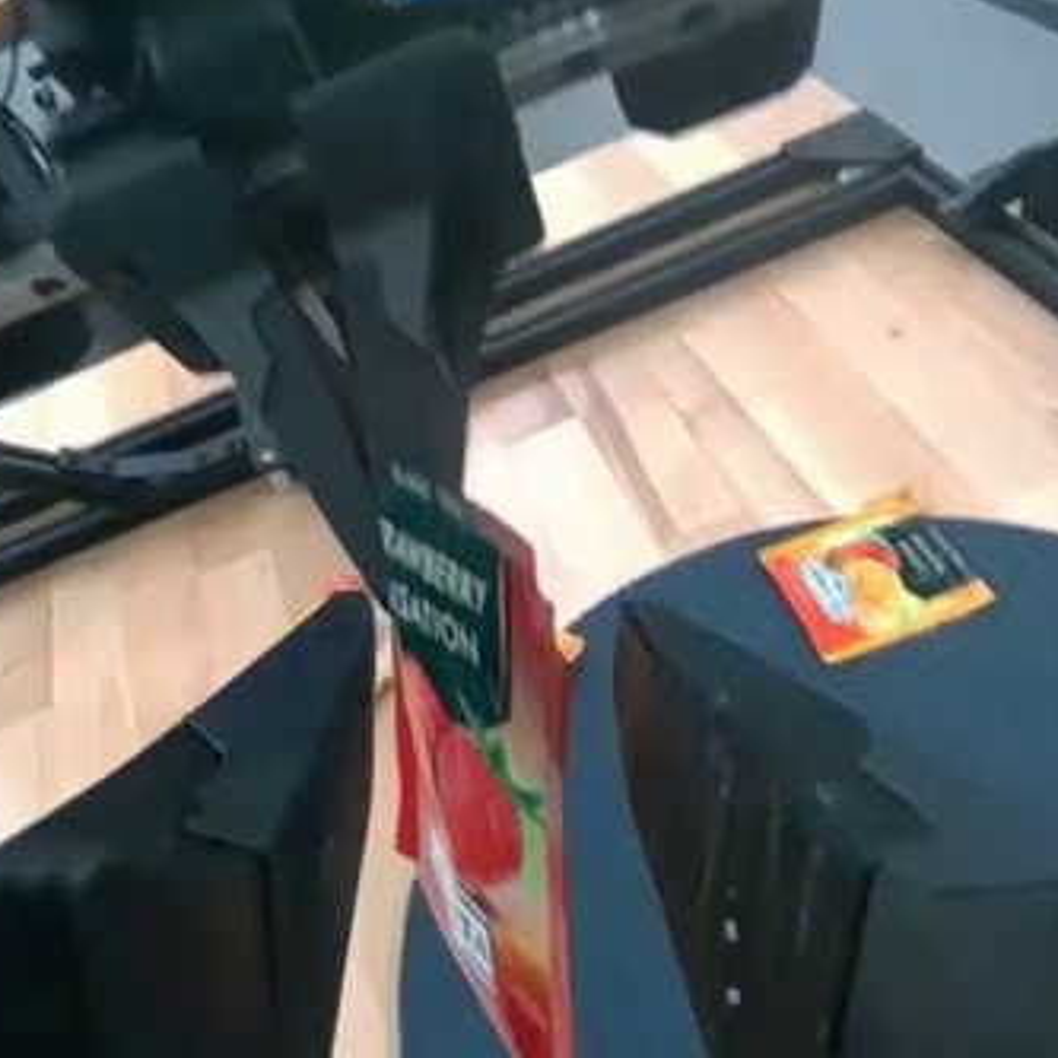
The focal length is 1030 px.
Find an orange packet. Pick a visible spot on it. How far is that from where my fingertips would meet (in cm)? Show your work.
Where the fingertips would meet: pixel (510, 661), depth ≈ 10.9 cm
Orange packet: pixel (872, 579), depth ≈ 45.7 cm
Forward = object depth - fingertip depth = 45.7 - 10.9 = 34.8 cm
Right of the fingertips ≈ 19.5 cm
Down from the fingertips ≈ 2.3 cm
Straight-line distance = √(forward² + right² + down²) = √(34.8² + 19.5² + 2.3²) = 40.0 cm
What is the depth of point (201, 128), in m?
0.163
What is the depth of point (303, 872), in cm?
7.2
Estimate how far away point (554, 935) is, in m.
0.121
